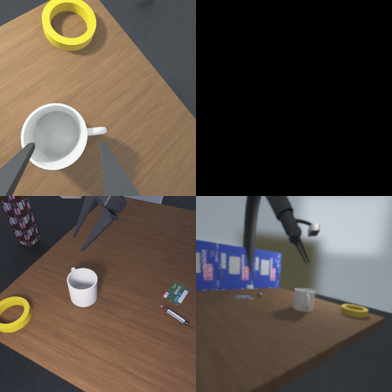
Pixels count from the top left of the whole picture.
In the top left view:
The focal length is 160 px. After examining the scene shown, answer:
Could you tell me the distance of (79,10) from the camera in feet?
1.046

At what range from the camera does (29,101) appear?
0.908ft

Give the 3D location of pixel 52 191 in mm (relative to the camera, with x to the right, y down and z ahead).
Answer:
(-77, 156, 260)

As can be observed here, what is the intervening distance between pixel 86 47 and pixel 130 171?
25.6 cm

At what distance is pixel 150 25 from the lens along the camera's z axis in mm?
1510

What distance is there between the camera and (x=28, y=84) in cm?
28.1

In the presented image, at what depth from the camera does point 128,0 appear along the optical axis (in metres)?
1.507

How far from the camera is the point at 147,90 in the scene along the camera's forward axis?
33.5cm

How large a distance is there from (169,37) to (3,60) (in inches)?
62.80

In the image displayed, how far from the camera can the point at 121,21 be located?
4.750 ft

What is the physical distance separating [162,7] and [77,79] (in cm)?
168.2

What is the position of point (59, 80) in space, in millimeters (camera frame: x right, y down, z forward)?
(-73, -34, 296)

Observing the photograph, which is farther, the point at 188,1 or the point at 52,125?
the point at 188,1

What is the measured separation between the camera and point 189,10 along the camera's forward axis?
165.4 cm

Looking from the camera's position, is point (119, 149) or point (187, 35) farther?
point (187, 35)

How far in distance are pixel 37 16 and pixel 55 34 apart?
0.066 metres
